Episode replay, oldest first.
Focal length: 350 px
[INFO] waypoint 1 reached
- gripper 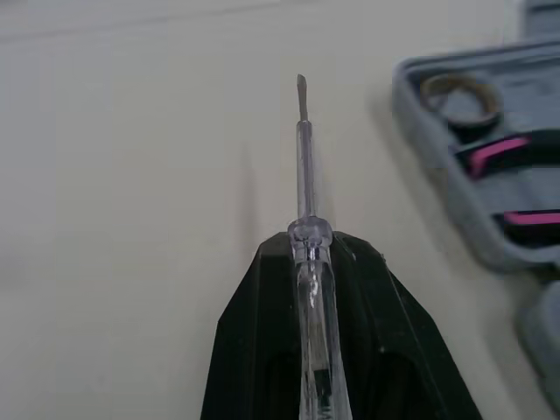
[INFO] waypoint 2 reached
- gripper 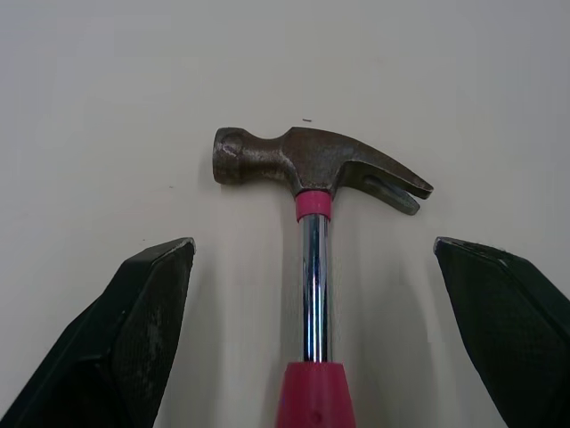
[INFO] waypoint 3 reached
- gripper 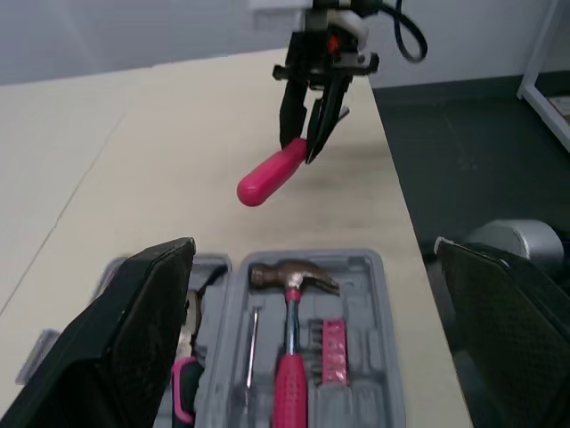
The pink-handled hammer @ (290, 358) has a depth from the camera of 24 cm.
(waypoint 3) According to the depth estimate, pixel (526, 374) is 6 cm from the camera.
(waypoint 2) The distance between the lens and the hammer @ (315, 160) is 12 cm.
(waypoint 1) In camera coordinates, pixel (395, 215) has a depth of 16 cm.
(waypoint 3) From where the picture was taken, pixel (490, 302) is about 8 cm away.
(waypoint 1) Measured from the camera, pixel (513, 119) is 17 cm away.
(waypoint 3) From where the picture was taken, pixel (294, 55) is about 27 cm away.
